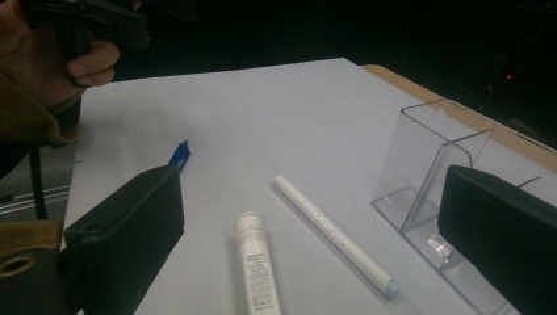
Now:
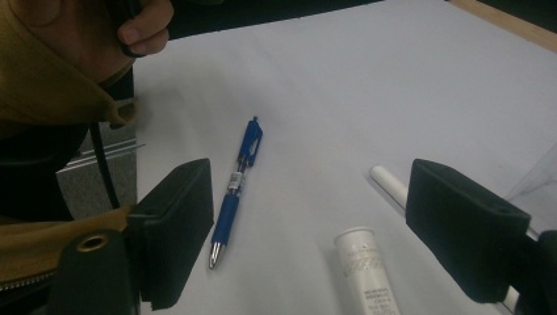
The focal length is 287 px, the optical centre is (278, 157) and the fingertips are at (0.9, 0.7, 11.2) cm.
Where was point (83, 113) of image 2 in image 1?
[26, 131]
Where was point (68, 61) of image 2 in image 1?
[19, 85]
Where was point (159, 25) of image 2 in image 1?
[105, 64]
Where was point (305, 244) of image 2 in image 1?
[211, 233]
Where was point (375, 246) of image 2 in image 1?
[261, 226]
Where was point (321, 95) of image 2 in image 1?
[245, 127]
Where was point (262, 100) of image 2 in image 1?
[194, 130]
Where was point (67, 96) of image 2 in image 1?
[12, 114]
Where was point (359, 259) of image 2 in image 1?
[246, 234]
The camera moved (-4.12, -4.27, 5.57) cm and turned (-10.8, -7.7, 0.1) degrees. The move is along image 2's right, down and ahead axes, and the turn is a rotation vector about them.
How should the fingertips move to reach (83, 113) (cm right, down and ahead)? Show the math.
Match in image 1: (26, 131)
Lens distortion: small
Corrected for the turn = (26, 131) rotated by (10.8, 7.7, -0.1) degrees = (81, 81)
Shift in y = 81 − 113 = -32 px
Pixels from centre = 81 − 157 = -76 px
Depth = (focal length × move down − pixels from centre × move ahead) / shift = (287 × (-4.27) − (-76) × 5.57) / (-32) = (-1225.49 − (-423.32)) / (-32) = -802.17 / (-32) = 25.1 cm
Right of the camera ≈ -17.2 cm
Down from the camera ≈ -3.9 cm
Offset = (right, down, depth) − fingertips = (-17.2, -3.9, 25.1) − (0.9, 0.7, 11.2) = (-18.1, -4.6, 13.9) cm
Between the fingers? no
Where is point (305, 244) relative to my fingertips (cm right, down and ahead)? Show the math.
Match in image 1: (211, 233)
Lens distortion: small
Corrected for the turn = (211, 233) rotated by (10.8, 7.7, -0.1) degrees = (252, 176)
Shift in y = 176 − 244 = -68 px
Pixels from centre = 176 − 157 = 19 px
Depth = (focal length × move down − pixels from centre × move ahead) / shift = (287 × (-4.27) − 19 × 5.57) / (-68) = (-1225.49 − 105.83) / (-68) = -1331.32 / (-68) = 19.6 cm
Right of the camera = (x − centre x) × depth / focal length = (305 − 278) × 19.6 / 287 = 1.8 cm
Down from the camera = (y − centre y) × depth / focal length = (244 − 157) × 19.6 / 287 = 5.9 cm
Offset = (right, down, depth) − fingertips = (1.8, 5.9, 19.6) − (0.9, 0.7, 11.2) = (0.9, 5.2, 8.4) cm
Between the fingers? no
